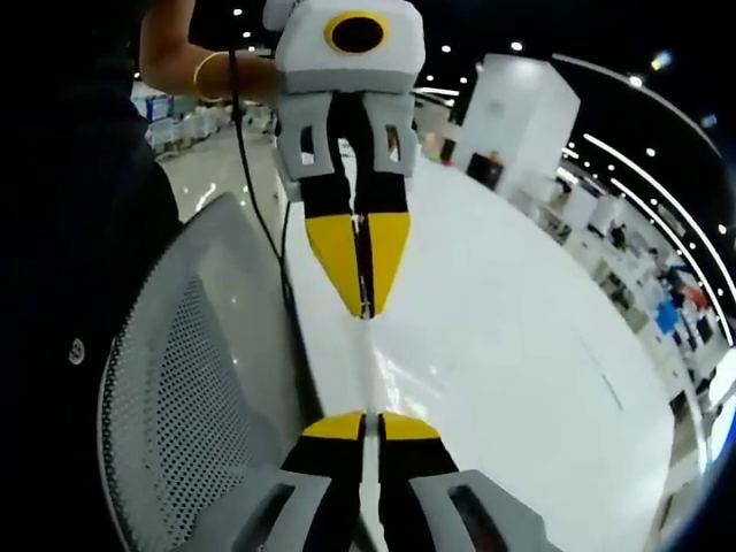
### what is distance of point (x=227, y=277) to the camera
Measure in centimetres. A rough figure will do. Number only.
21

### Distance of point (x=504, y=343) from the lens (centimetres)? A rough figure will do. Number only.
35

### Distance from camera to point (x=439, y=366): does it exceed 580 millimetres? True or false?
False

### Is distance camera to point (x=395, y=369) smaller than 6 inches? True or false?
False

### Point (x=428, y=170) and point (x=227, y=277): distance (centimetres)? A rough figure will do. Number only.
119

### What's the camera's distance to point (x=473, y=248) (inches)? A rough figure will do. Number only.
22

